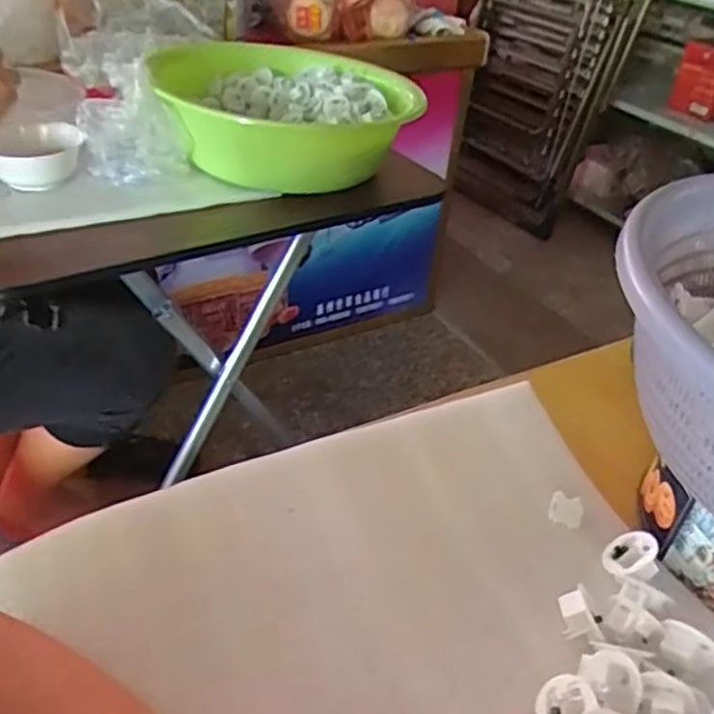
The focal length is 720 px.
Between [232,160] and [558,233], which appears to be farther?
[558,233]

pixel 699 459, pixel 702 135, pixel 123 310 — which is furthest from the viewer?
pixel 702 135

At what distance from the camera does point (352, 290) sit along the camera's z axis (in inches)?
67.63

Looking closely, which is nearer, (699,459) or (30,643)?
(30,643)

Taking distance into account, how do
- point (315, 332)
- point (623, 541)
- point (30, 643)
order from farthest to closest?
point (315, 332) > point (623, 541) > point (30, 643)

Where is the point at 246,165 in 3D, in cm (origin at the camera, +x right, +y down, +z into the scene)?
(-12.9, -22.4, 83.7)

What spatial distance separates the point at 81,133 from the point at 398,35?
2.669ft

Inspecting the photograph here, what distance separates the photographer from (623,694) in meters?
0.343

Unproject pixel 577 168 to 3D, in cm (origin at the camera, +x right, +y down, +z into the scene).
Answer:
(68.2, -58.4, 221.4)

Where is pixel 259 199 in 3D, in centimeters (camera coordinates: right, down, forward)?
(-11.6, -18.7, 85.0)

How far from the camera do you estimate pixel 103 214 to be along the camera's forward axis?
0.790 meters

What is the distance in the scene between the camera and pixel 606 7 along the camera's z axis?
1.982 m

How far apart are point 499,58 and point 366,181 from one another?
1627 millimetres

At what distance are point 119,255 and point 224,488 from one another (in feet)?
1.479

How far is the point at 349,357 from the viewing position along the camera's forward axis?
5.917 feet

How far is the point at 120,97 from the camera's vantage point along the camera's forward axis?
0.810 meters

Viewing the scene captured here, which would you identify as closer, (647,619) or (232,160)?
(647,619)

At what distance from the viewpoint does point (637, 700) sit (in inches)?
13.41

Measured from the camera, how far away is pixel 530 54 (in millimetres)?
2315

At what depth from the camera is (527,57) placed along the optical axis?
232.7 centimetres

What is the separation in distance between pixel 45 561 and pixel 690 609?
1.173 feet

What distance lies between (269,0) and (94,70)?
1.717 ft

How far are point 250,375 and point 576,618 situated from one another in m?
1.400
